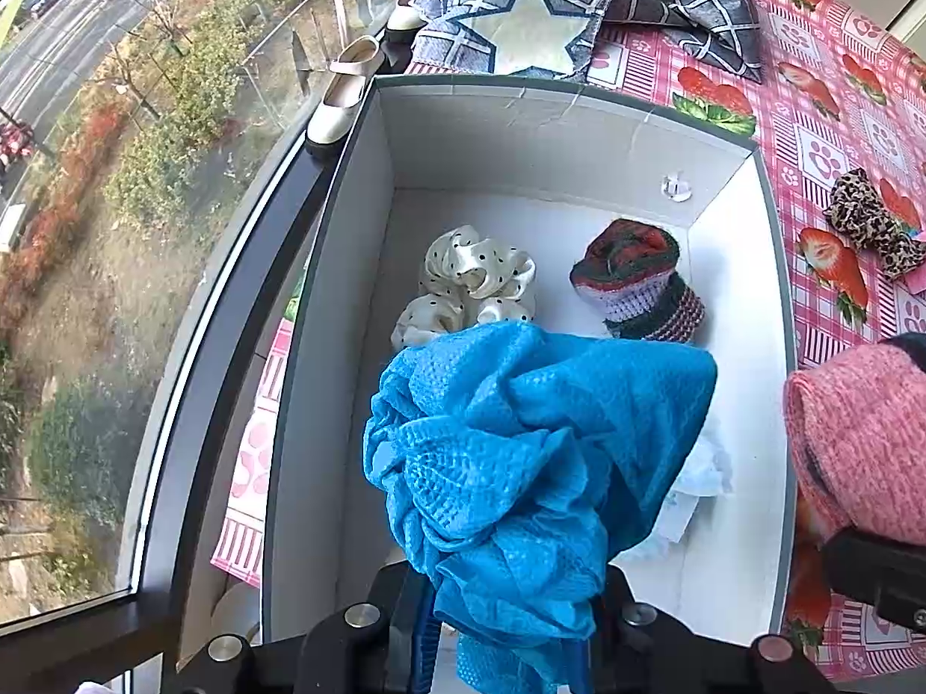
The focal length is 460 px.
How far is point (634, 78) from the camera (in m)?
0.294
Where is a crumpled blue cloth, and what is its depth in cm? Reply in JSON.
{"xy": [533, 456], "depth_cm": 8.2}
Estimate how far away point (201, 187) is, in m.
0.810
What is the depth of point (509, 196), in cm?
26.8
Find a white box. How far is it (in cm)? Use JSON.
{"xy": [570, 120], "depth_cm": 20.2}
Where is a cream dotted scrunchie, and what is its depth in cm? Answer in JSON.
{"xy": [473, 284], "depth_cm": 21.4}
